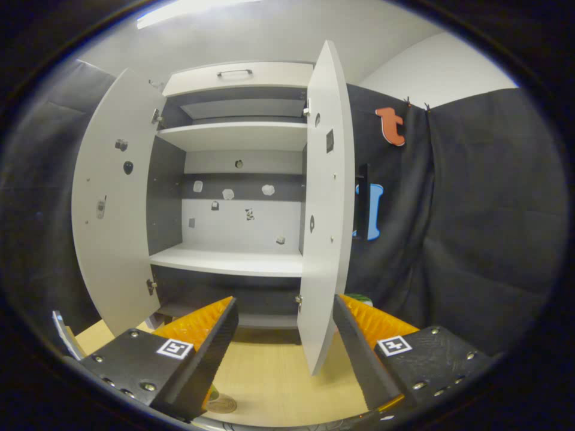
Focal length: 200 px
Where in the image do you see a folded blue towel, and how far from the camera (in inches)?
Can't see any folded blue towel.

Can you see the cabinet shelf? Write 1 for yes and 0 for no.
1

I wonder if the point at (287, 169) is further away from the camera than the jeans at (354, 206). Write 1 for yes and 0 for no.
Jeans not visible.

